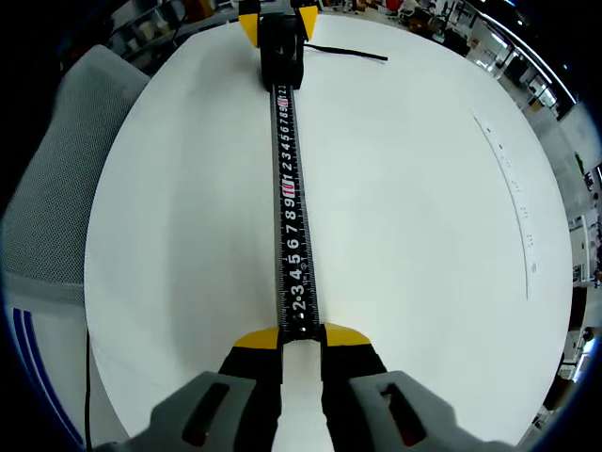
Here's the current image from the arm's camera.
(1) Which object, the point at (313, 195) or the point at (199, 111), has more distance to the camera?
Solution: The point at (199, 111)
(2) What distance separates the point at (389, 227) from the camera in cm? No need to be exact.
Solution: ~14 centimeters
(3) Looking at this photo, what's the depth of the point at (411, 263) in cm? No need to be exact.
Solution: ~14 centimeters
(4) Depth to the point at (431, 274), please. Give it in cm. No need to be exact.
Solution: ~14 centimeters
